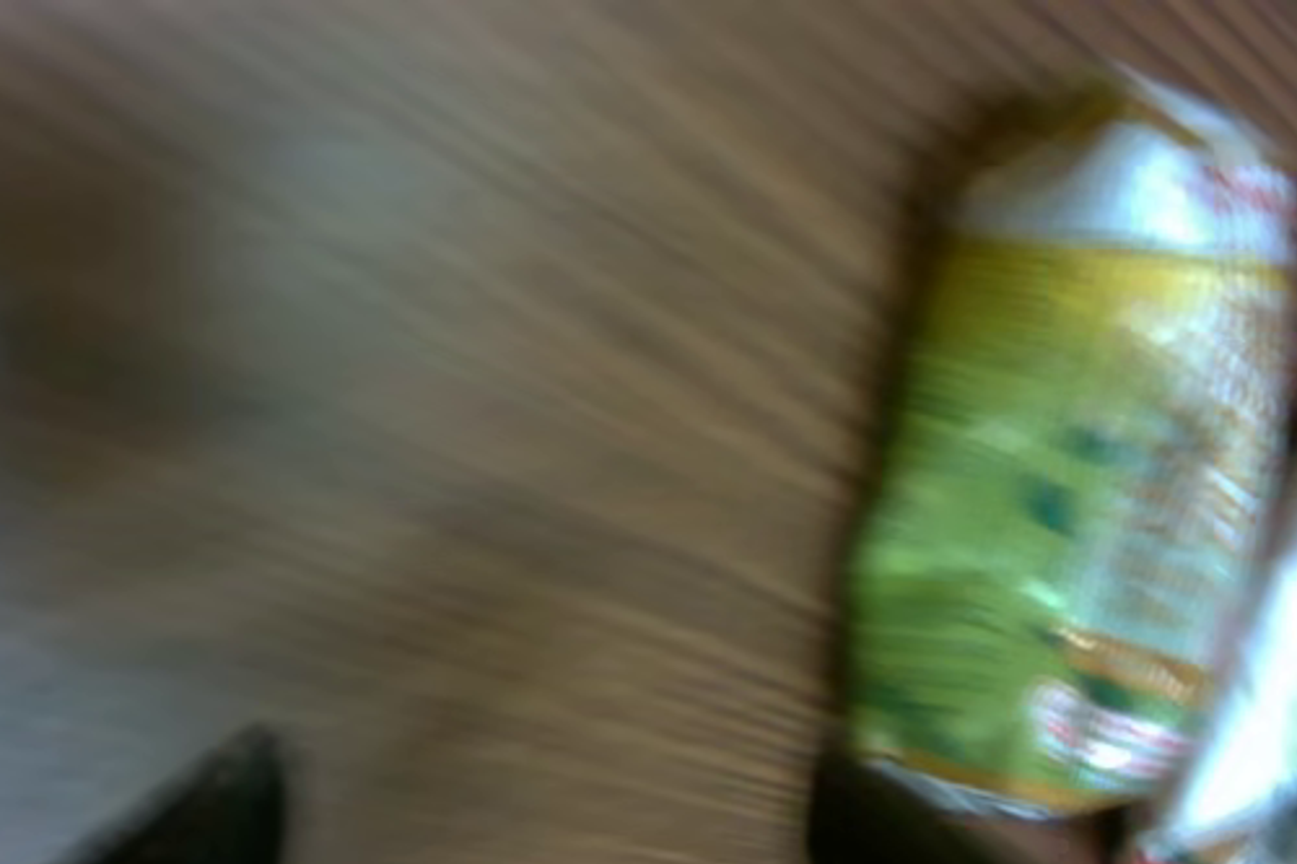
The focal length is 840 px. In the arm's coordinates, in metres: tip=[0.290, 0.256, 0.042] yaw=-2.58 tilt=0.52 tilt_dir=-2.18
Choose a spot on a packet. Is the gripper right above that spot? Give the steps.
Packet: at (1054, 548)
Spot straight below the gripper: (401, 613)
Offset right in the picture ≈ 0.113 m
Offset up in the picture ≈ 0.005 m
Picture right, in the arm's axes = (cos(yaw), sin(yaw)) = (cos(-2.58), sin(-2.58)) = (-0.846, -0.533)
Picture up, in the arm's axes = (-sin(yaw), cos(yaw)) = (0.533, -0.846)
Move = offset right × picture right + offset up × picture up = 0.113 × (-0.846, -0.533) + 0.005 × (0.533, -0.846) = (-0.093, -0.064) m
New position = tip + move = (0.290, 0.256) + (-0.093, -0.064) = (0.197, 0.192) m
Distance to move = √((-0.093)² + (-0.064)²) = 0.113 m
Lined up (within 0.02 m)? 0.113 ≥ 0.02, so no
